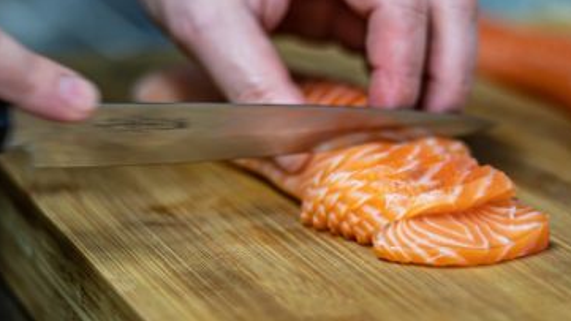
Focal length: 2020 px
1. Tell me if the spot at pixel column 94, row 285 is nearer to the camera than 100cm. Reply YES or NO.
YES
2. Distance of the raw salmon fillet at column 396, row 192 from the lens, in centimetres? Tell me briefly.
The raw salmon fillet at column 396, row 192 sits about 80.6cm away.
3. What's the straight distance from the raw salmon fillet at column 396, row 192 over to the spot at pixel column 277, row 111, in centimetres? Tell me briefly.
Close to 6.1cm.
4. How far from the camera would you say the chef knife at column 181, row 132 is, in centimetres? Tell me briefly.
It's about 81.7cm away.
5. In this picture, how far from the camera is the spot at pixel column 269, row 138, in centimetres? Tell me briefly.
The depth is 83.9cm.
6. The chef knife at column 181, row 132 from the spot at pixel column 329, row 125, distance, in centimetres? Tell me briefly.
Just about 6.8cm.
